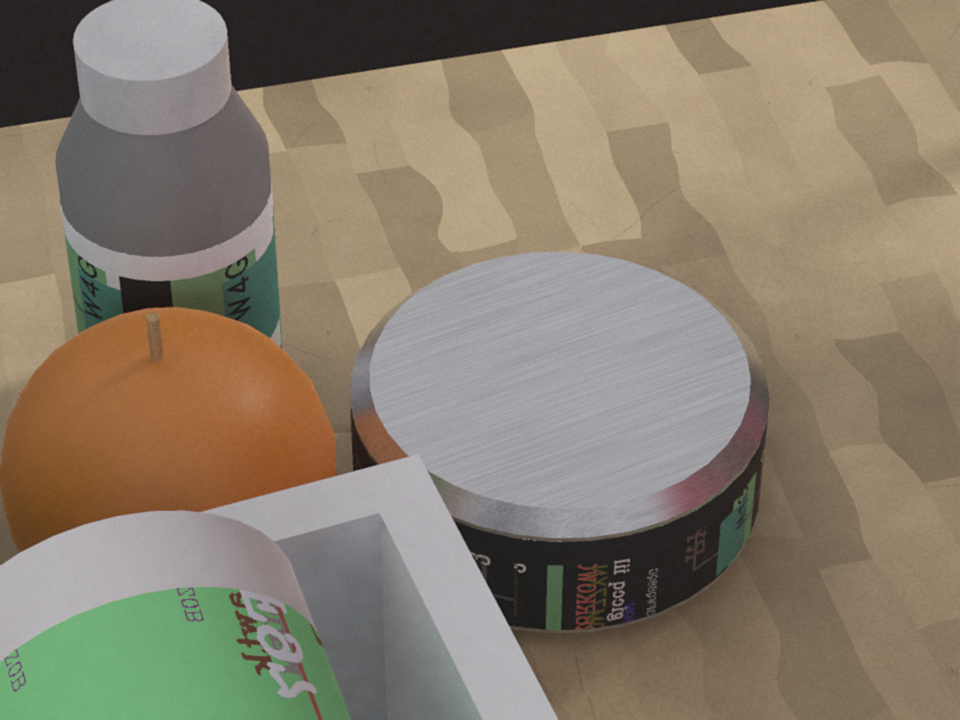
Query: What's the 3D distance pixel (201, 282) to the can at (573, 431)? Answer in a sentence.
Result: That's roughly 8.2 centimetres.
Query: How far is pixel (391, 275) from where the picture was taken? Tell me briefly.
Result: About 59.7 centimetres from the camera.
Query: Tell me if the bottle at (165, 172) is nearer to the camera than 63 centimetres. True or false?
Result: true
